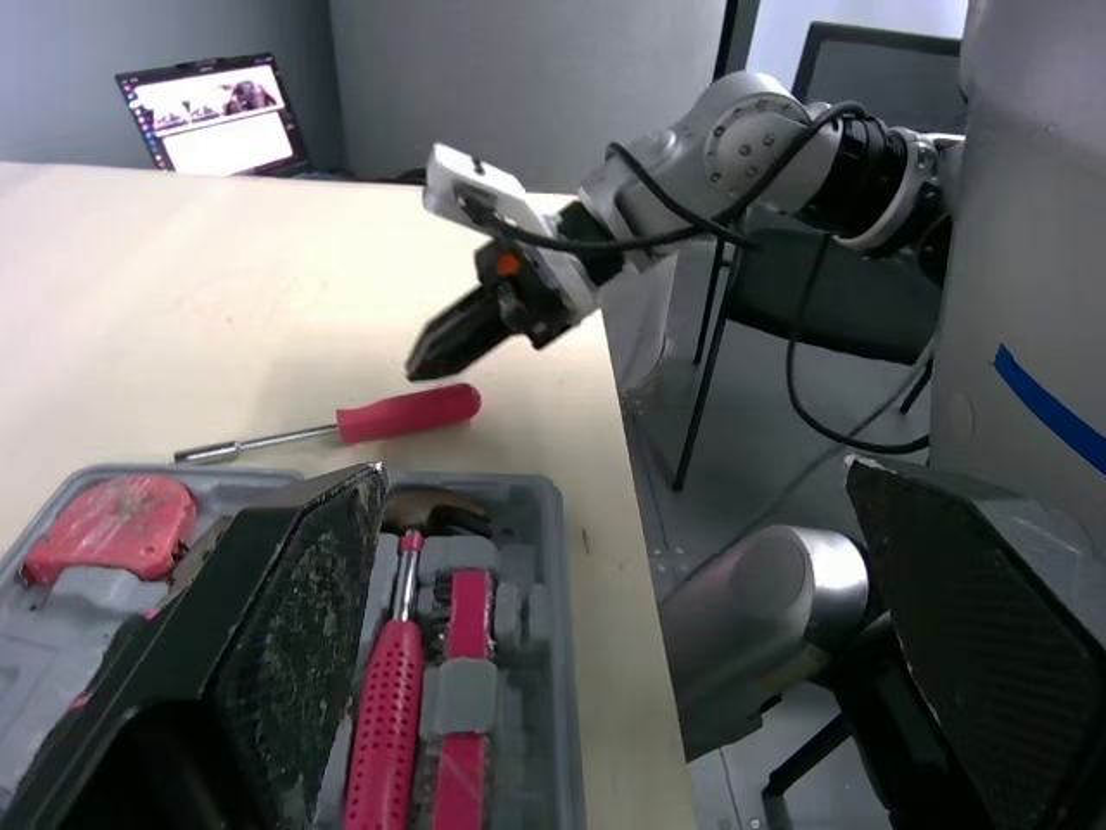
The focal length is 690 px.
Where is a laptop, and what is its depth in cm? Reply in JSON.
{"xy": [215, 95], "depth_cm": 109.5}
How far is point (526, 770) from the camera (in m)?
0.239
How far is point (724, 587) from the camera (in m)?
0.444
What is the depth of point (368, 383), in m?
0.440
